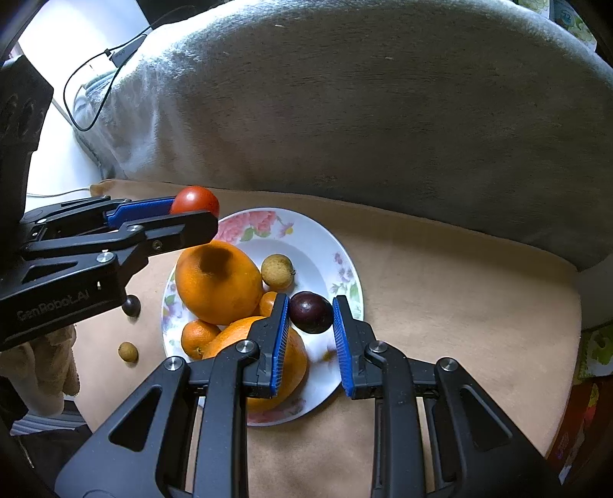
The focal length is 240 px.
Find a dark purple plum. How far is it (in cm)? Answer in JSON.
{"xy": [310, 312], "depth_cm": 11.0}
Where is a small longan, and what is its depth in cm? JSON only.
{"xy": [128, 351], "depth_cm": 19.0}
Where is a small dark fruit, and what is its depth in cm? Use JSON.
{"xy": [131, 305], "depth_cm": 21.7}
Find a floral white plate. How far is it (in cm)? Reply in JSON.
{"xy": [326, 245], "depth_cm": 17.8}
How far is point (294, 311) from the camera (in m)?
0.113
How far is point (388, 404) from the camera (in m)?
0.051
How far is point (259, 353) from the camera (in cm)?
7.7
